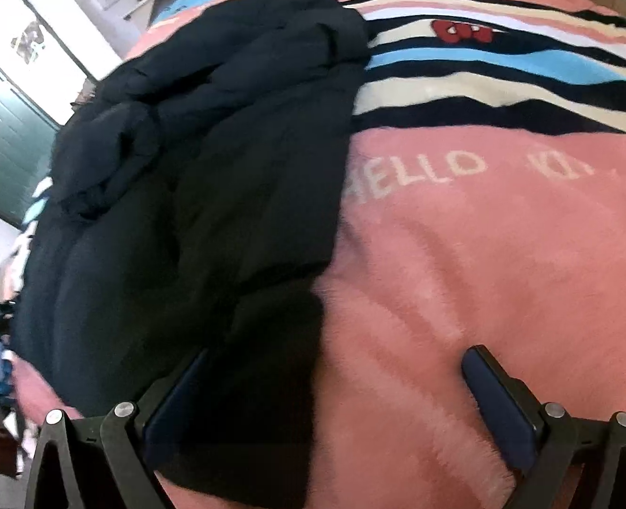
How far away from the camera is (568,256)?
10.0cm

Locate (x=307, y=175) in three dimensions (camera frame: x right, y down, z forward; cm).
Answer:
(-0.4, -4.5, 16.1)

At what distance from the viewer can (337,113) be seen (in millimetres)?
183

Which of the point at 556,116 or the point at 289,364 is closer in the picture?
the point at 289,364

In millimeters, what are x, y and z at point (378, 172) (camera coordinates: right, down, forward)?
(40, -50, 172)

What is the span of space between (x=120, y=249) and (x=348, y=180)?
0.504 feet

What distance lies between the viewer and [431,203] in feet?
0.485

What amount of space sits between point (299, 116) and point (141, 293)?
14.9cm

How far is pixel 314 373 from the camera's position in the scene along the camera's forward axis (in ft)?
0.377

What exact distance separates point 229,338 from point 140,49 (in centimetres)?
108.0

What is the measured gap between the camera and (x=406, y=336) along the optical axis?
113 mm

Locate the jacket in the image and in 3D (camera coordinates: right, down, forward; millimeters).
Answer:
[214, 177], at (-63, -49, 174)

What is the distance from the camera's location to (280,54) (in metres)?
0.214

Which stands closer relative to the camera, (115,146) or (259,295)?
(259,295)

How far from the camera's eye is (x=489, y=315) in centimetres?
10.3

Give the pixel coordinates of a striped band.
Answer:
(521, 78)

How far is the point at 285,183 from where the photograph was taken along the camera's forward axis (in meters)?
0.160

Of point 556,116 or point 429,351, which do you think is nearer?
point 429,351

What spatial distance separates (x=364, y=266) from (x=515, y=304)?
0.247 ft
